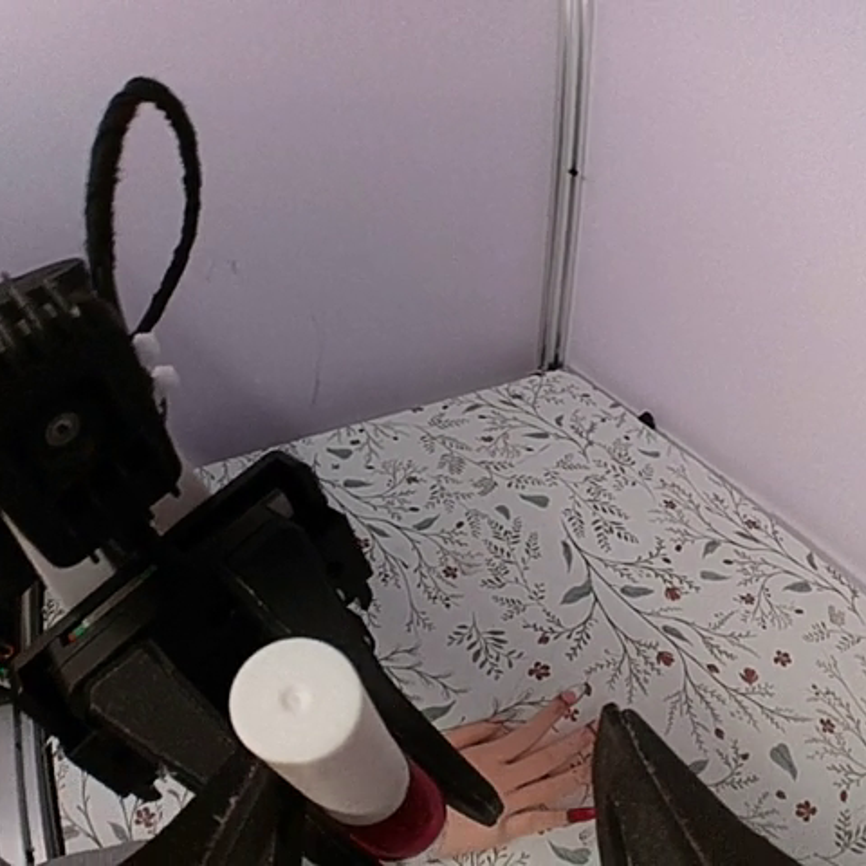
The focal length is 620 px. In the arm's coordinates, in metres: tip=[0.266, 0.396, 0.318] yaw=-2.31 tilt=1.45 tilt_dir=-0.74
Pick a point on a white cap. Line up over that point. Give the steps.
White cap: at (302, 711)
Going straight down, the gripper lands at: (446, 782)
Error right in the picture ≈ -0.016 m
Error up in the picture ≈ -0.016 m, ignoring height (the point only appears above the landing spot because of the viewpoint)
Picture right, in the arm's axes = (cos(yaw), sin(yaw)) = (cos(-2.31), sin(-2.31)) = (-0.674, -0.739)
Picture up, in the arm's axes = (-sin(yaw), cos(yaw)) = (0.739, -0.674)
Move = error right * picture right + error up * picture up = -0.016 * (-0.674, -0.739) + (-0.016) * (0.739, -0.674) = (-0.001, 0.023) m
Goal = tip + move = (0.266, 0.396) + (-0.001, 0.023) = (0.265, 0.419) m
Length of the move = sqrt((-0.001)^2 + 0.023^2) = 0.023 m
Lined up already (within 0.02 m)? 0.023 >= 0.02, so no
